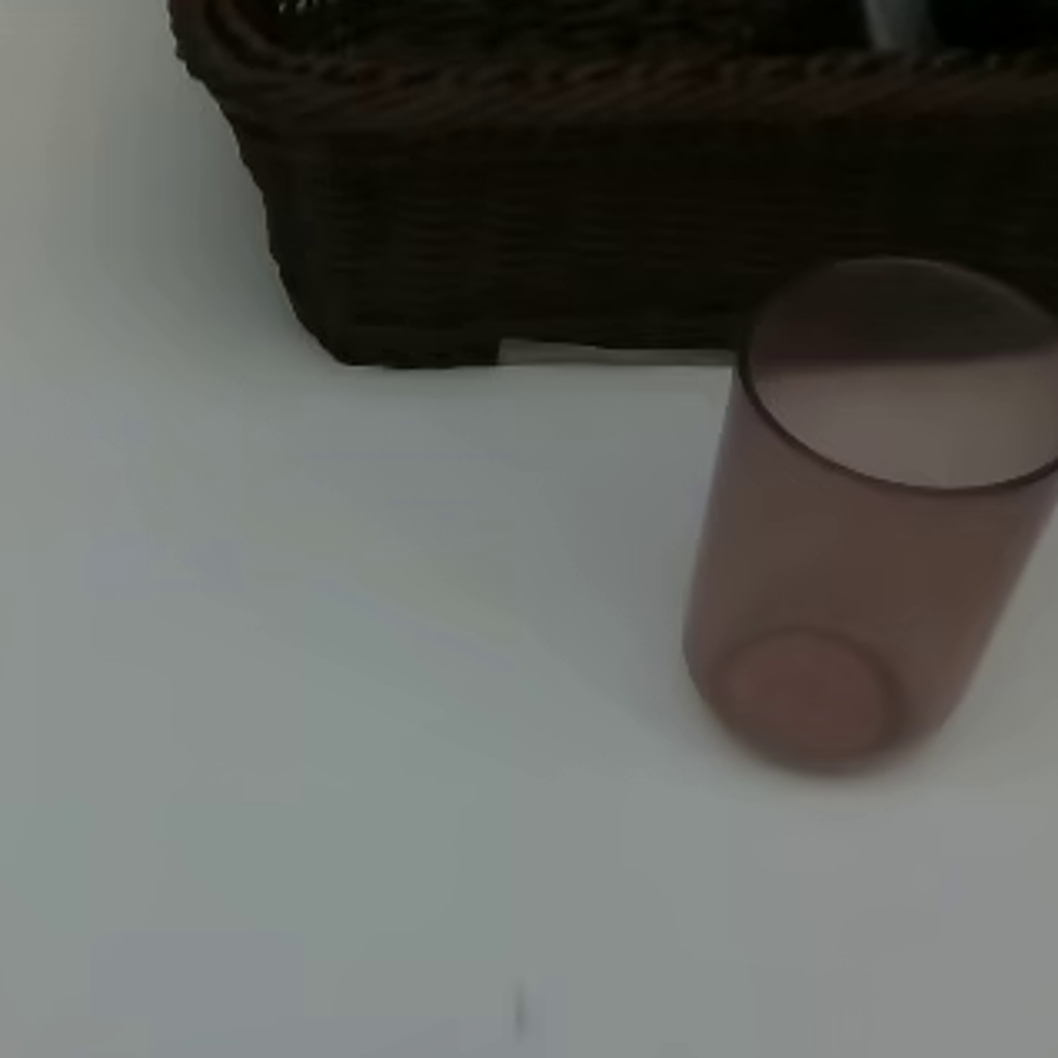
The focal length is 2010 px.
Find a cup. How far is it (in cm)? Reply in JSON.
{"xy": [883, 510], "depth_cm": 37.0}
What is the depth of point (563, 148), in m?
0.452
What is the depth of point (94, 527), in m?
0.488
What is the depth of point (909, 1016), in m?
0.405
